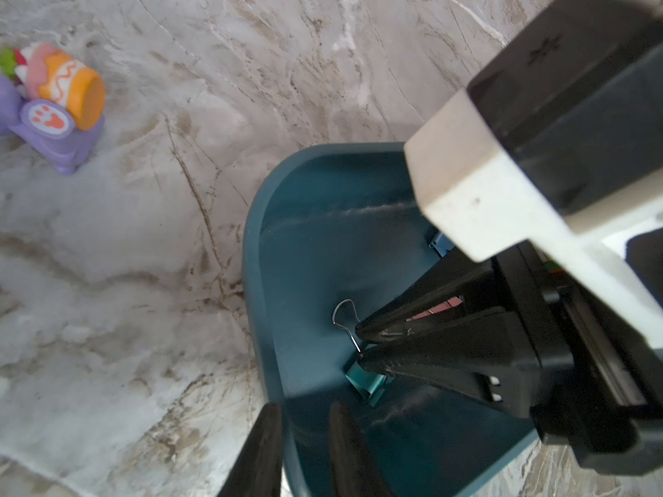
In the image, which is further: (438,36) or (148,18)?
(438,36)

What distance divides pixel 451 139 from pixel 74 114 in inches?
5.65

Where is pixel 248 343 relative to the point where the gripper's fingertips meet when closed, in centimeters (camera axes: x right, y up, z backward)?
(-4.1, 0.1, -6.4)

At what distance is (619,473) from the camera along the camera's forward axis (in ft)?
0.35

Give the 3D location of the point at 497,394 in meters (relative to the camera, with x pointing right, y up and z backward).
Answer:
(0.074, -0.062, -0.132)

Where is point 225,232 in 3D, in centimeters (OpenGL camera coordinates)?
(-6.4, 0.8, -16.2)

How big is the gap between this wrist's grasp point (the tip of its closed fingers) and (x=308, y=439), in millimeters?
81

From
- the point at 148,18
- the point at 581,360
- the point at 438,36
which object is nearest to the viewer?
the point at 581,360

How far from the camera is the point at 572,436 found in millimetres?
116

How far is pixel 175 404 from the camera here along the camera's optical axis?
134mm

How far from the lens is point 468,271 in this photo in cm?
13.0

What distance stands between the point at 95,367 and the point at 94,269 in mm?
44

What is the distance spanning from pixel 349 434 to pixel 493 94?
85mm

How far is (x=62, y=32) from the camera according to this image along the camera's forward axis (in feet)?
0.46

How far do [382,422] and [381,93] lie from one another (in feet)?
0.79

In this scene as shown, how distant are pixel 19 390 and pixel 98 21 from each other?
0.592ft

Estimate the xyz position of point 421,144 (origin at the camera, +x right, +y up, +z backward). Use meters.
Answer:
(0.024, 0.026, -0.079)

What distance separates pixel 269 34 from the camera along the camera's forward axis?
0.20m

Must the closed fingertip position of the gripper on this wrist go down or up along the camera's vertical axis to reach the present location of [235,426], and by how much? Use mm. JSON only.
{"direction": "down", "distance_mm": 38}

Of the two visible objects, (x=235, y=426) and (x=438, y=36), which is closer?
(x=235, y=426)

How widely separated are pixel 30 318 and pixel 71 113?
86mm

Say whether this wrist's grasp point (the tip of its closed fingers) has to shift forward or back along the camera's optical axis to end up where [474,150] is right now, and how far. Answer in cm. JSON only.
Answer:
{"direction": "back", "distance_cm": 2.9}

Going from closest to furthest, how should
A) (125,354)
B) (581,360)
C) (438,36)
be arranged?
(581,360)
(125,354)
(438,36)

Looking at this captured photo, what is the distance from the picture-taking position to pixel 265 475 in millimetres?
60

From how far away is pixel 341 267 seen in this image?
0.19 m

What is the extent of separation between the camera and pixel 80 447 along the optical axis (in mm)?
113
